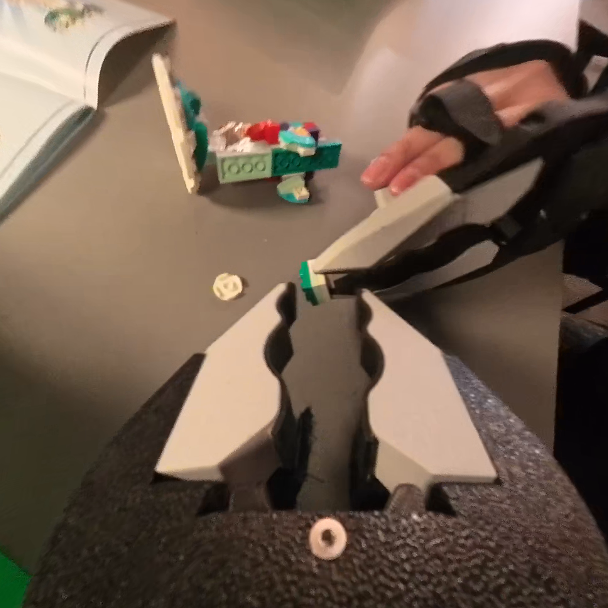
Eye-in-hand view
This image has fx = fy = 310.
Relative to the camera, the small green-and-white stacked brick @ (x=313, y=283) sits at a depth of 5.7 inches.
The scene depth at the surface at (x=149, y=237) is 7.6 inches.
Between the grey tabletop @ (x=74, y=273) and the open pale-blue picture booklet @ (x=34, y=73), the one that lies farther from the camera is the open pale-blue picture booklet.
The surface at (x=77, y=401) is at a depth of 6.0 inches.
Taking the surface at (x=176, y=416) as the reference, the surface at (x=415, y=171) is farther away by 2.7 inches.
